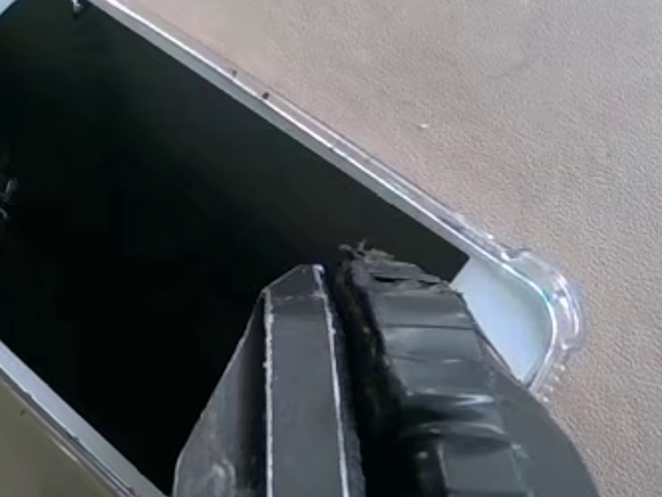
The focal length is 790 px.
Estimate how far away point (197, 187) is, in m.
0.114
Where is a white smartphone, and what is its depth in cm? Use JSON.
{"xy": [18, 48], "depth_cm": 12.8}
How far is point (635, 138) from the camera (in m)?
0.103
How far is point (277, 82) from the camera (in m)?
0.117
